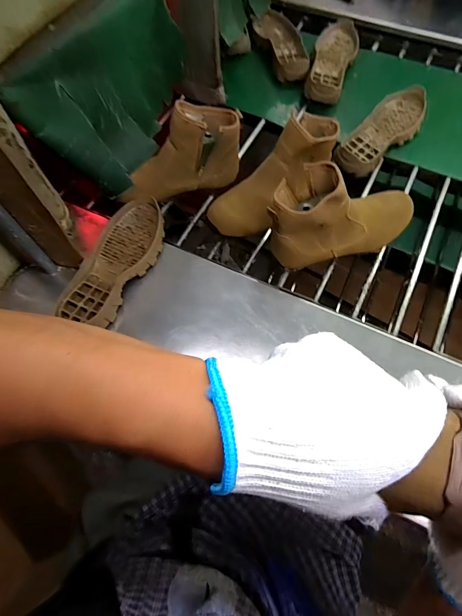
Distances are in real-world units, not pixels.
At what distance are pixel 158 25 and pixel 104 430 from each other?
747 millimetres

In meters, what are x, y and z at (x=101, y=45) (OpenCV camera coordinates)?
(-0.207, -0.419, 0.554)

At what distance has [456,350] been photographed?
3.048 ft

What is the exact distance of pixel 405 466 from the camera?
173 mm

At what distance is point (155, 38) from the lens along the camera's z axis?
2.088ft

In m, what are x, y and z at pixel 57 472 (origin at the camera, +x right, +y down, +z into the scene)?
(-0.493, 0.470, 0.919)

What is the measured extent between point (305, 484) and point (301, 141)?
0.519m

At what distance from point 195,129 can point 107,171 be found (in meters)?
0.171

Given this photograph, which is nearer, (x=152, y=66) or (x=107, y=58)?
(x=107, y=58)

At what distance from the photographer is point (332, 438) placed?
0.170 m

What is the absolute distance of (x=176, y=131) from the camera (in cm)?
56.5

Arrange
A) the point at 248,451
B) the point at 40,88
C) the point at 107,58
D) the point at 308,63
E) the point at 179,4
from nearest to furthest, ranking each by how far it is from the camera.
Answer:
the point at 248,451
the point at 40,88
the point at 107,58
the point at 179,4
the point at 308,63

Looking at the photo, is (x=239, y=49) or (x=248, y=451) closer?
(x=248, y=451)

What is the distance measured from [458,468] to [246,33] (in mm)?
1002

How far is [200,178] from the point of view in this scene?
2.090 feet

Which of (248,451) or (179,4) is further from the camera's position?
(179,4)

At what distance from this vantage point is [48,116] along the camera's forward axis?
0.515 meters

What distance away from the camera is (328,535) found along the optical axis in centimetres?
49.6

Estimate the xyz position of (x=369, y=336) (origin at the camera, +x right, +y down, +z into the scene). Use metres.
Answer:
(0.216, 0.046, 0.513)

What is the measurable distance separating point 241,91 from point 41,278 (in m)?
0.673

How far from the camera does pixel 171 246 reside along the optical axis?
1.932ft

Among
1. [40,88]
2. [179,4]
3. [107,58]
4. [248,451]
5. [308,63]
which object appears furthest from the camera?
[308,63]

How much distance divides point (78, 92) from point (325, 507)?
2.143ft
